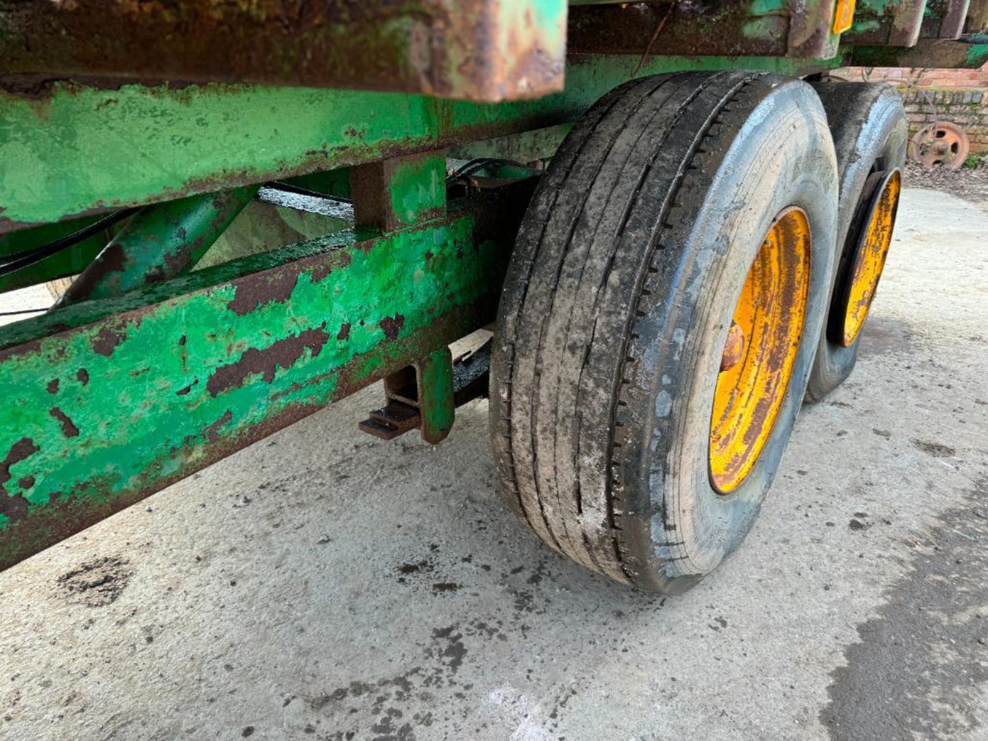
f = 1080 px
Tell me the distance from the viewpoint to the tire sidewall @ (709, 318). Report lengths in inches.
81.7 inches
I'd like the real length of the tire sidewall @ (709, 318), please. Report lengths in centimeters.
104.0 centimeters
